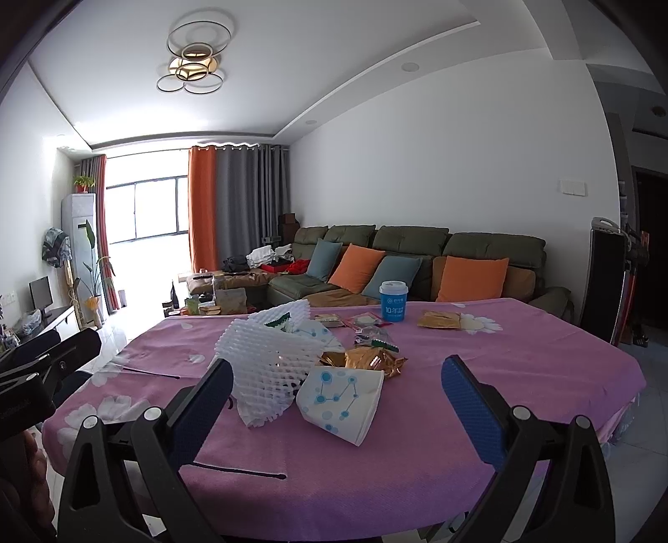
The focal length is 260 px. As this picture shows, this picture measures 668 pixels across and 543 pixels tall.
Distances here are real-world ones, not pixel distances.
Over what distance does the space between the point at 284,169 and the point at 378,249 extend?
269.3 centimetres

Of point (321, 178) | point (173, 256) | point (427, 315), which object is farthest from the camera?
point (173, 256)

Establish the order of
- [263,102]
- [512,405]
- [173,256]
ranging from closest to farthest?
1. [512,405]
2. [263,102]
3. [173,256]

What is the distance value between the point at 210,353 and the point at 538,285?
161.9cm

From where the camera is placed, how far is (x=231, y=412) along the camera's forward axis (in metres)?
0.25

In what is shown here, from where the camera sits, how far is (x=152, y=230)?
3691mm

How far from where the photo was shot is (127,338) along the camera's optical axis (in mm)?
2046

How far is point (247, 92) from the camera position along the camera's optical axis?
200.8 cm

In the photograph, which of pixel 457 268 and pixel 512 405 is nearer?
pixel 512 405

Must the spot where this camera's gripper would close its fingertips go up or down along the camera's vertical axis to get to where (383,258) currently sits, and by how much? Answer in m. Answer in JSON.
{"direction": "up", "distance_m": 0.275}

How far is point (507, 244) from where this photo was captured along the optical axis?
1.31 meters

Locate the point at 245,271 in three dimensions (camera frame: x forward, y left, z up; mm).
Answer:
(2944, 1094, 217)

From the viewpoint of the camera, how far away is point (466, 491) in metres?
0.14

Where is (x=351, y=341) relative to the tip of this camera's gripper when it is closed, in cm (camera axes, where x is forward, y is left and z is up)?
(30.6, -2.5, -5.3)

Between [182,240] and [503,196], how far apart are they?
4809mm

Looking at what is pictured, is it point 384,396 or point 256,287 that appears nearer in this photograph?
point 384,396

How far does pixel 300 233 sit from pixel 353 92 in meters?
1.93

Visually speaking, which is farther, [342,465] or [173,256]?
[173,256]

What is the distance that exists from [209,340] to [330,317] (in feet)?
0.81

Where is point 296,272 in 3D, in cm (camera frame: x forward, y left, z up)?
(276.0, 43.1, 19.2)

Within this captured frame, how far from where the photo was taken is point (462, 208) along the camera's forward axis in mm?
1706

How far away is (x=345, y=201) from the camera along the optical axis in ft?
9.34

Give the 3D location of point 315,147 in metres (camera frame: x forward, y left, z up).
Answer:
(3.245, 0.292, 2.021)

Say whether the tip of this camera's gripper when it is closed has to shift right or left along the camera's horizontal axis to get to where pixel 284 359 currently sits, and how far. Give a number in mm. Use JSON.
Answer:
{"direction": "left", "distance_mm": 57}

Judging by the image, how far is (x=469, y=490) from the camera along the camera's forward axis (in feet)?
0.45

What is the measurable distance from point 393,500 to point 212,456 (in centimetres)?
16.5

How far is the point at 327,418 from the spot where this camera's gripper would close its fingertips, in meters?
0.12
